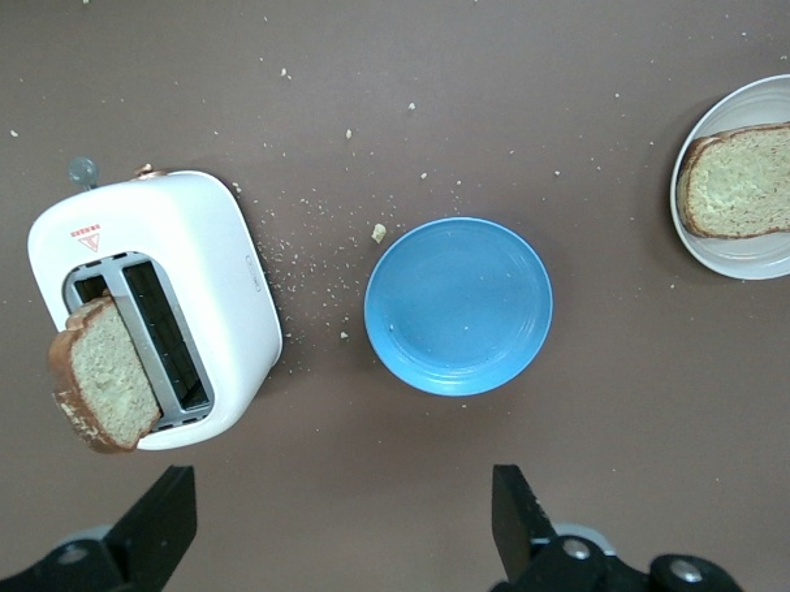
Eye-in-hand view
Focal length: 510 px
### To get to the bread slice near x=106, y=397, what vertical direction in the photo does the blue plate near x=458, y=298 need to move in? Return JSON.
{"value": "down"}

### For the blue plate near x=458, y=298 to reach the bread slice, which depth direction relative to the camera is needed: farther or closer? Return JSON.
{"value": "closer"}

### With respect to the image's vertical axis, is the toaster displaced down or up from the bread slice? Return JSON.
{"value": "up"}

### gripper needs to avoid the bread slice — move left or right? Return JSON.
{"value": "right"}

